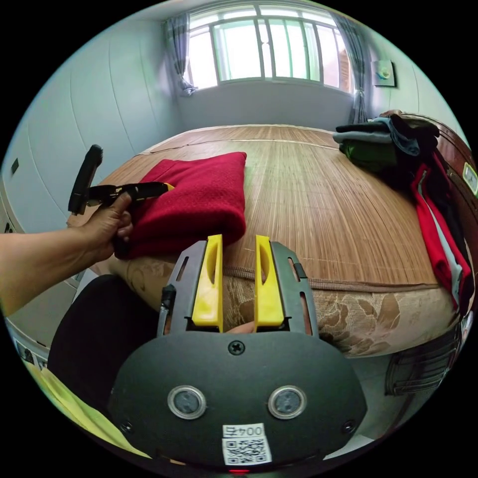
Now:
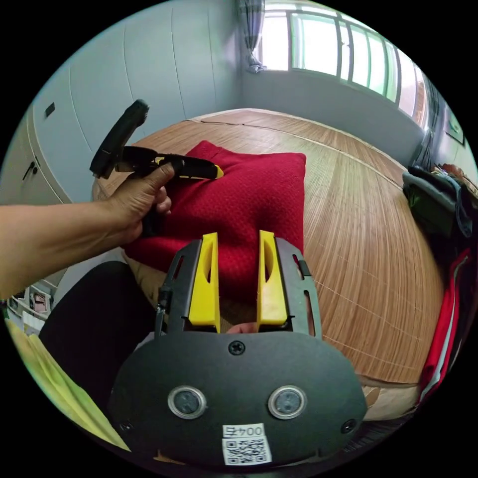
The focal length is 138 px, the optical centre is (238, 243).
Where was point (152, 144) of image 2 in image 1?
[113, 182]
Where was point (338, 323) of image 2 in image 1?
[304, 247]
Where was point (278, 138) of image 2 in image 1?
[218, 147]
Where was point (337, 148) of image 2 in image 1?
[271, 138]
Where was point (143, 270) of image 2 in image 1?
[131, 269]
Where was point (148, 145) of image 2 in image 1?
[109, 183]
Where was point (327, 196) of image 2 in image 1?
[265, 173]
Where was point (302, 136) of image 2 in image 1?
[239, 138]
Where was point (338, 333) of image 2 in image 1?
[308, 254]
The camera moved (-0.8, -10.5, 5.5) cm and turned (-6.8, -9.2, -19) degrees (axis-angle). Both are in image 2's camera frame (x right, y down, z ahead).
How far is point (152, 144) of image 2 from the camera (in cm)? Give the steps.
Match in image 1: (113, 182)
Lens distortion: too large to triangulate
Depth by eye ≈ 62.9 cm
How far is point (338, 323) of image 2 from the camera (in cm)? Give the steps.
Match in image 1: (304, 247)
Lens distortion: too large to triangulate
Depth by eye ≈ 17.0 cm
